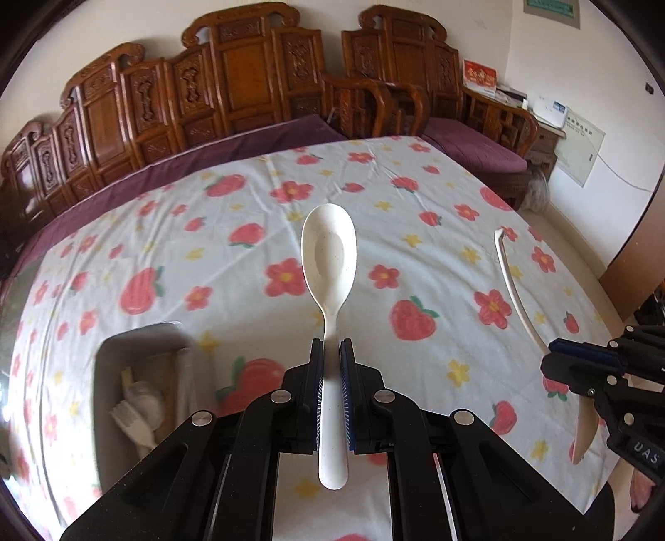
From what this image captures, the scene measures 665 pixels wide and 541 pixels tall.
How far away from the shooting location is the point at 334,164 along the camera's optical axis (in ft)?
1.500

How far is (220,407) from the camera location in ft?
0.643

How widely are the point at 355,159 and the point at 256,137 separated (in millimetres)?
597

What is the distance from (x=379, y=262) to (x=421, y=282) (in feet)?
0.183

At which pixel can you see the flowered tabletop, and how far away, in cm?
[416, 217], 35.4 cm

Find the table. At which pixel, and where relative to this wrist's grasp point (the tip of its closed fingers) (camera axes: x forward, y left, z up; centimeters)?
(416, 175), offset (30.4, -15.9, 23.8)

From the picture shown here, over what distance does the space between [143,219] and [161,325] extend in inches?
12.69

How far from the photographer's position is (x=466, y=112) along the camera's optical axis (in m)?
1.056

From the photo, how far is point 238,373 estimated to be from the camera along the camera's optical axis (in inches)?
8.58

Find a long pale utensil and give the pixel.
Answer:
(513, 293)

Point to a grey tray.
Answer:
(104,400)

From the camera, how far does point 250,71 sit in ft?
2.514

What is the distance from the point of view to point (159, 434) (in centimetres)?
17.0

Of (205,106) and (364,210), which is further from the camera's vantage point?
(205,106)

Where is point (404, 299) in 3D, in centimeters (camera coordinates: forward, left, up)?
(26.7, -7.8, -1.8)

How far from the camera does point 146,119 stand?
720 mm

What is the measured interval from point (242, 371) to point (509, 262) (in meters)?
0.364

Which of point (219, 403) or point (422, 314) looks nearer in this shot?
point (219, 403)

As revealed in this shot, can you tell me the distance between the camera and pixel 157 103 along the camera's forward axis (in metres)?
0.699

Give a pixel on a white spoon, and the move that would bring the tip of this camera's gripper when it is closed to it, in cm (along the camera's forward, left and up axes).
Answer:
[329,258], offset (1.6, 0.1, 4.9)

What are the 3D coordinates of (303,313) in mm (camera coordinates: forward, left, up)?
(258, 29, -31)

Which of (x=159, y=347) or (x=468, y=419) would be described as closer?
(x=468, y=419)
